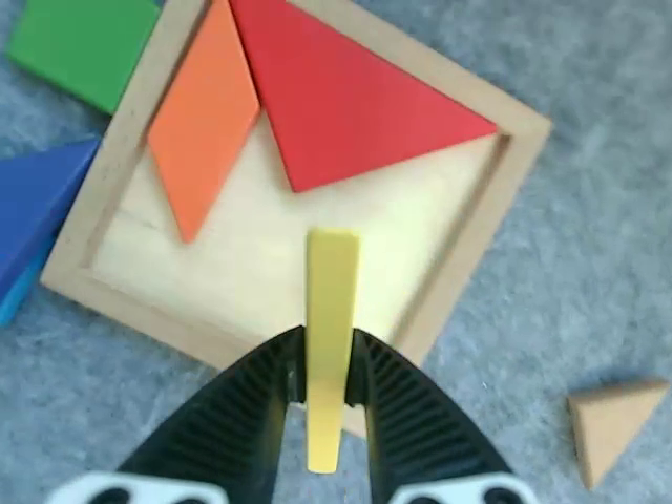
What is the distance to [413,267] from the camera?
163 mm

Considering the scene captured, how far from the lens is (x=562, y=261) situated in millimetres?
168

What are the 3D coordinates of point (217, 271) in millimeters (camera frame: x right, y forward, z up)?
(-44, 158, -6)

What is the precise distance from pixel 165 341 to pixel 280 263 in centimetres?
4.5

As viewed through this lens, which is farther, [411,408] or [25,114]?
[25,114]

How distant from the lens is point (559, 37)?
0.519 feet

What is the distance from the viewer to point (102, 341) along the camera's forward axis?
161 mm

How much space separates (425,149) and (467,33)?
1.67 inches

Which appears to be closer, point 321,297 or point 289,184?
point 321,297

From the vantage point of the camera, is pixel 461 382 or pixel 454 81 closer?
pixel 454 81

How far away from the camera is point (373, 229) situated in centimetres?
16.1

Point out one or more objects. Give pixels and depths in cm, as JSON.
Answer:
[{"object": "red triangle", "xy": [347, 105], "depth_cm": 14.7}, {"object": "orange parallelogram", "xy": [204, 132], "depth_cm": 14.5}, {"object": "tan triangle", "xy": [610, 420], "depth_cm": 16.9}]

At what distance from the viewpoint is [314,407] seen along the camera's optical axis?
0.12 m

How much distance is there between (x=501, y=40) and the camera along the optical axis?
0.16 metres

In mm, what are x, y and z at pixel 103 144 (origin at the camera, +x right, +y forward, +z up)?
(-74, 143, 33)

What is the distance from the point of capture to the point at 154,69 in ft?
0.47

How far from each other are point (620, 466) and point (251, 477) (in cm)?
16.5

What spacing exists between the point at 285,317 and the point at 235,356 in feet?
0.07
